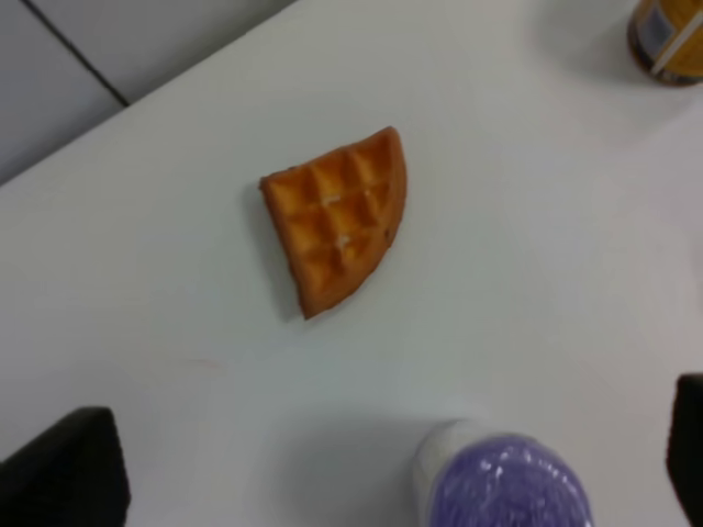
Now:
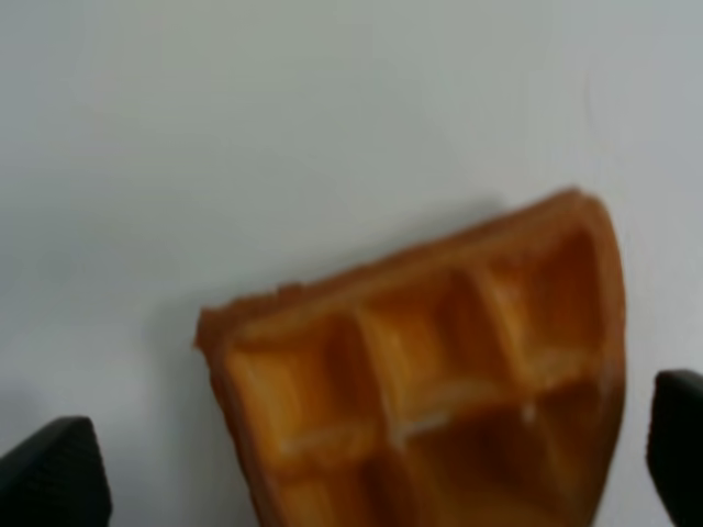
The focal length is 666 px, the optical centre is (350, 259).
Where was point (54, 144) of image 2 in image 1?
[178, 163]
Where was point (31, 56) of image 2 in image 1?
[165, 129]
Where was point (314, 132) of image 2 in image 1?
[282, 149]
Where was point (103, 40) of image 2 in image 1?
[194, 120]
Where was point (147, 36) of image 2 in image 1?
[212, 117]
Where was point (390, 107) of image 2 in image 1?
[312, 136]
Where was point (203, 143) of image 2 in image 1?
[238, 157]
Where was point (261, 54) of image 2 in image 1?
[259, 120]
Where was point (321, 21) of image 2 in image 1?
[282, 104]
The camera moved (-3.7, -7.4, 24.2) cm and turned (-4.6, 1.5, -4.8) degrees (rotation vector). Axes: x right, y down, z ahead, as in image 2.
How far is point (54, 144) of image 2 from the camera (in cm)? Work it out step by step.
Match in image 1: (178, 163)
Lens distortion: small
With the camera's turn undone = (178, 163) rotated by (4.6, -1.5, 4.8) degrees = (168, 92)
Disparity in x = 168 - 54 = 114 px
Pixels from centre = 168 - 350 = -182 px
Depth = (focal length * move right - pixels from centre * move ahead) / disparity = (666 * (-3.7) - (-182) * 24.2) / 114 = (-2464.2 - (-4404.4)) / 114 = 1940.2 / 114 = 17.0 cm
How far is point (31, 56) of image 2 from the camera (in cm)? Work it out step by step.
Match in image 1: (165, 129)
Lens distortion: small
With the camera's turn undone = (165, 129) rotated by (4.6, -1.5, 4.8) degrees = (156, 55)
Disparity in x = 156 - 31 = 125 px
Pixels from centre = 156 - 350 = -194 px
Depth = (focal length * move right - pixels from centre * move ahead) / disparity = (666 * (-3.7) - (-194) * 24.2) / 125 = (-2464.2 - (-4694.8)) / 125 = 2230.6 / 125 = 17.8 cm
